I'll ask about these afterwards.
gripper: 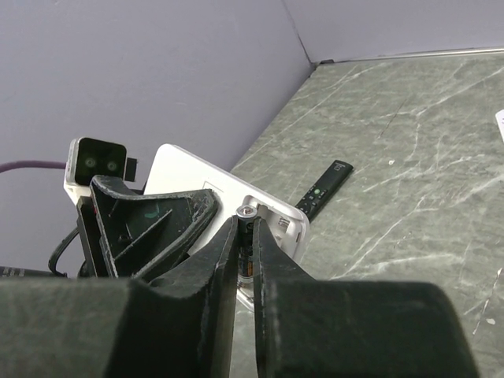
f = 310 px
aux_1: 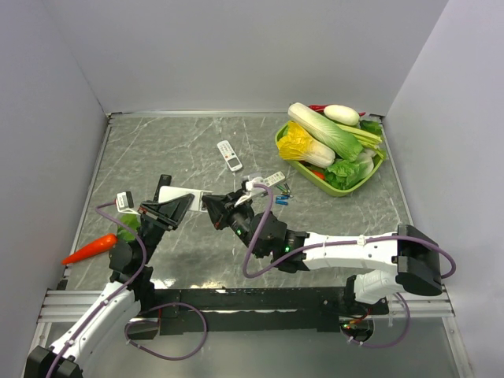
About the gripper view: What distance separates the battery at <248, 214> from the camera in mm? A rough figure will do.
Around 140 mm.
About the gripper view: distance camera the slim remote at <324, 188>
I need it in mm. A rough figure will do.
Roughly 515 mm.
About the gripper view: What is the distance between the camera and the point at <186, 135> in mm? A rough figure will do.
Maybe 651 mm.
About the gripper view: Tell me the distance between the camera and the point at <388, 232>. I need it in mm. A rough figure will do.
I'd say 424 mm.
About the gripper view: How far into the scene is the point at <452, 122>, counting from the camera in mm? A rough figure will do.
Approximately 491 mm.
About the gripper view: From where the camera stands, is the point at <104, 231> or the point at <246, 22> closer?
The point at <104, 231> is nearer.
